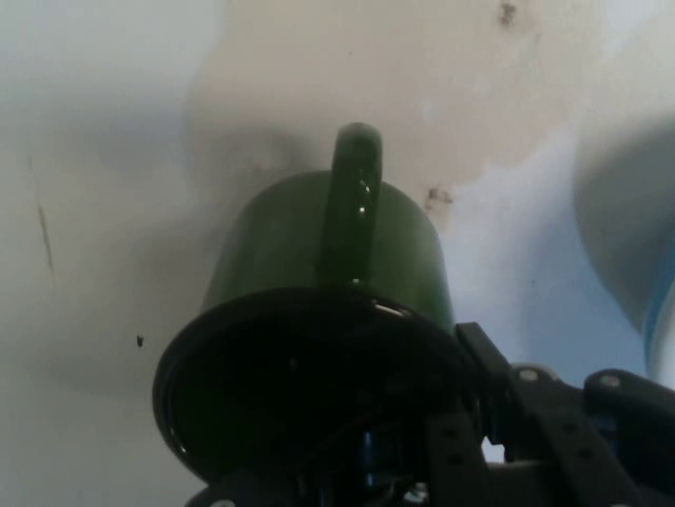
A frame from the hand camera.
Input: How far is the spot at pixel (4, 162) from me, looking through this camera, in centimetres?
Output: 24.8 cm.
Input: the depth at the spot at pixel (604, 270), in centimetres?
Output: I'd say 25.1 cm.
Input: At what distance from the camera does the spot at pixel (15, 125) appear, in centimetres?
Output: 24.3 cm or so.
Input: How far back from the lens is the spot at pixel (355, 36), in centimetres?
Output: 22.9 cm or so.
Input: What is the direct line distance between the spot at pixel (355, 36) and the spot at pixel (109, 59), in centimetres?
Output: I get 9.0 cm.
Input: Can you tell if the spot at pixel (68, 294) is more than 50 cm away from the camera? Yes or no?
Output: no
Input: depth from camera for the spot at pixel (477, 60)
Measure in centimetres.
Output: It's 23.0 cm away.
